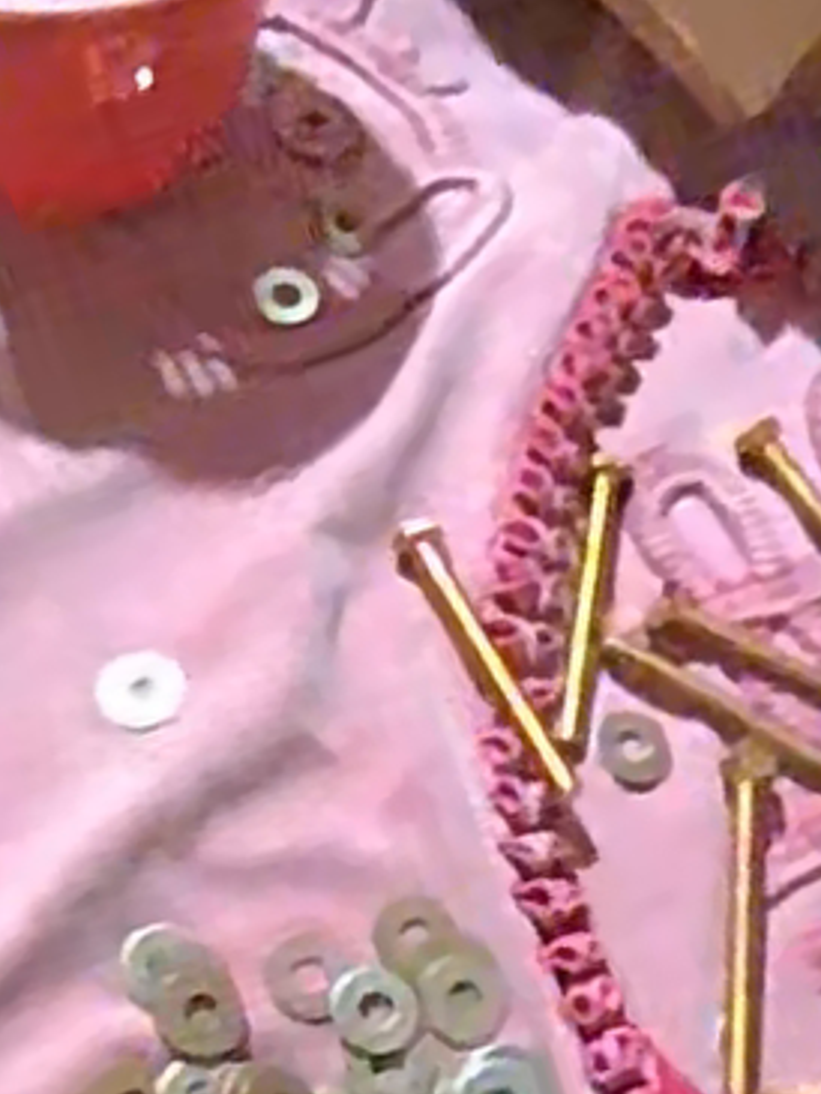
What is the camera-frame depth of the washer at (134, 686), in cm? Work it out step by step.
Edge pixels: (93, 691), (188, 691)
Real span across the view ≈ 3.0 cm
Span in pixels = 188 - 93 = 95 px
Focal length ≈ 1750 px
Distance from the camera = focal length * real span / span in pixels = 1750 * 3.0 / 95 = 55.3 cm
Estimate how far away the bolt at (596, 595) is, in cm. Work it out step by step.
Edge pixels: (617, 460), (570, 771)
Real span across the view ≈ 10.3 cm
Span in pixels = sqrt((617 - 570)^2 + (771 - 460)^2) = 315 px
Distance from the camera = focal length * real span / span in pixels = 1750 * 10.3 / 315 = 57.2 cm
